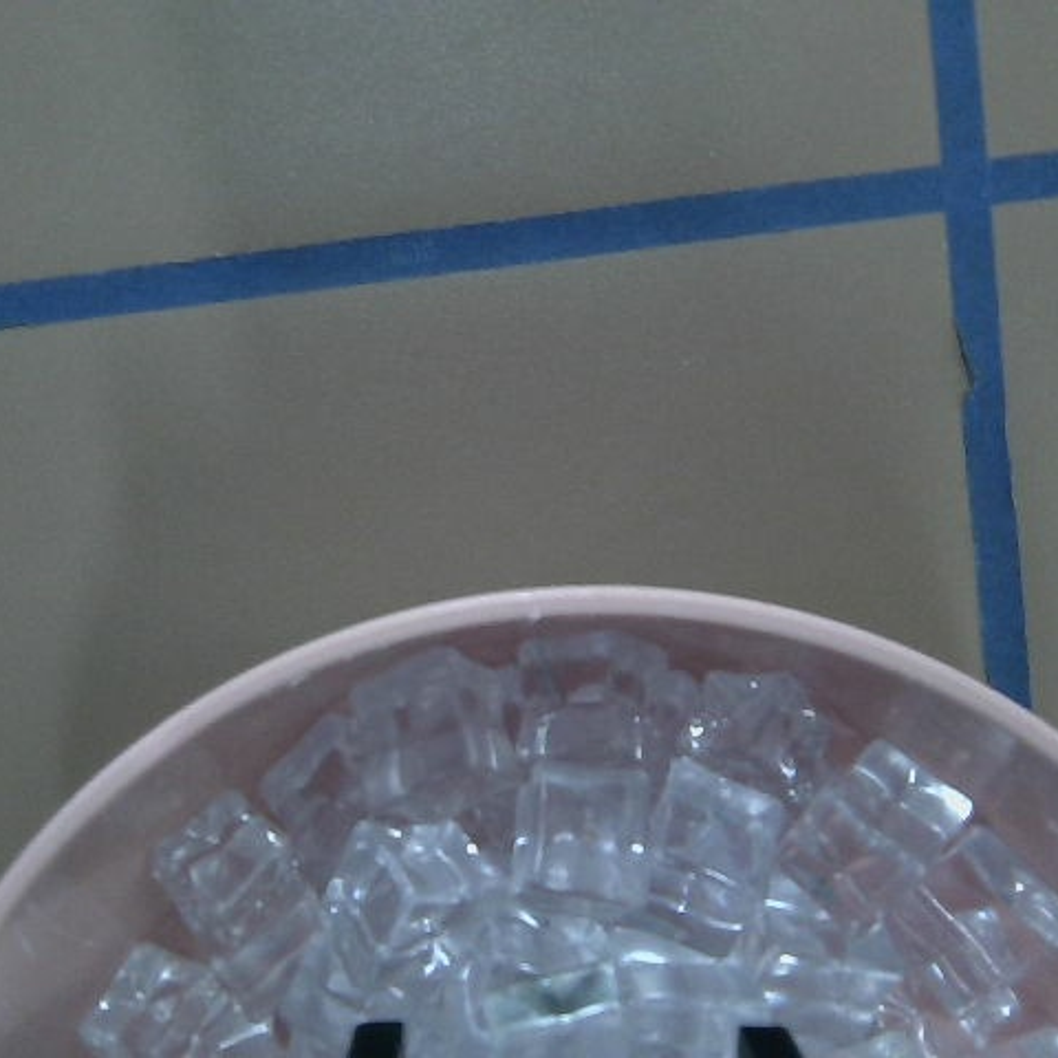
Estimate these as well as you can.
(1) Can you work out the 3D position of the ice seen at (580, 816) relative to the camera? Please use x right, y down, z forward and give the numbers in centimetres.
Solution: (1.7, 5.0, 17.5)
